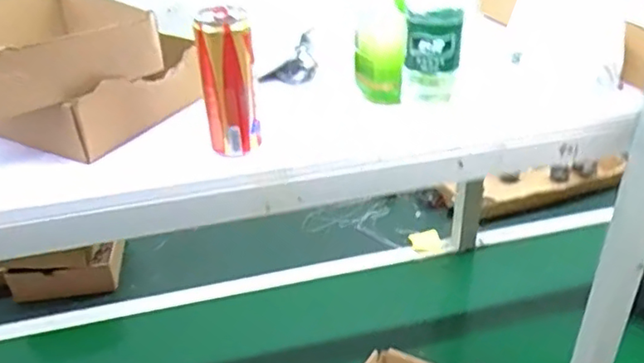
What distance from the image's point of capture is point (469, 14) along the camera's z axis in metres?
1.083

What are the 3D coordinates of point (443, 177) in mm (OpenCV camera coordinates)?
(139, -4, 713)

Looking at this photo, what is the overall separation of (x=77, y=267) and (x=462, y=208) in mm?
781

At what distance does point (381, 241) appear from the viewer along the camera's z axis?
142.4 cm

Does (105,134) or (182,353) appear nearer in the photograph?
(105,134)

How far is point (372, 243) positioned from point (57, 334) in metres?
0.680

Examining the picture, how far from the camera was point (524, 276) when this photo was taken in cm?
135.5

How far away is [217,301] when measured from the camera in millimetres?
1241

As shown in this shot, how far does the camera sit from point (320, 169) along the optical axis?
0.658m

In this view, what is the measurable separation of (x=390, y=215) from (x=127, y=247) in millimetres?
598

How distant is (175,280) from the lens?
137.1 centimetres

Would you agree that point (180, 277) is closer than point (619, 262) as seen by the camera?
No

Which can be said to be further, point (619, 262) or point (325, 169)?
point (619, 262)

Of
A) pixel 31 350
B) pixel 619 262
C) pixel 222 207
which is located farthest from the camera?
pixel 31 350

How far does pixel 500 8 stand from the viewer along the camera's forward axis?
3.491ft

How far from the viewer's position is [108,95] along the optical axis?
0.665 m

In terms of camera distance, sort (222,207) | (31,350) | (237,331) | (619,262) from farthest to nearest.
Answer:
(237,331) → (31,350) → (619,262) → (222,207)

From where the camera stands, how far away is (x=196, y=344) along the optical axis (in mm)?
1246

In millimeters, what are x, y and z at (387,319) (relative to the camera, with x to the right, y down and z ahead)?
(145, 307, 1371)

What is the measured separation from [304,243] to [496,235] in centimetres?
43.3

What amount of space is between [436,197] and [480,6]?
0.536 metres

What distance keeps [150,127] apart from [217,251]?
0.711m

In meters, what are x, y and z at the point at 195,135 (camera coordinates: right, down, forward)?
(-0.149, -0.053, 0.744)
